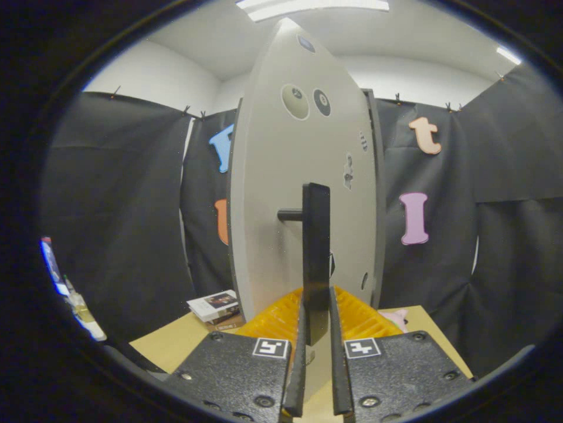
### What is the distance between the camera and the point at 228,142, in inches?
Somewhere near 40.9 inches.

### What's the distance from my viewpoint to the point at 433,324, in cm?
Around 47.4 centimetres.

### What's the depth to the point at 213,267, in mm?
I'd estimate 1031 millimetres.

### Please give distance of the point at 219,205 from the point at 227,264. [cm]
Looks like 37.4 centimetres.

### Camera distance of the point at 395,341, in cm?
Around 5.4 centimetres.

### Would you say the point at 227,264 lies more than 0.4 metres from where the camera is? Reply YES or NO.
YES

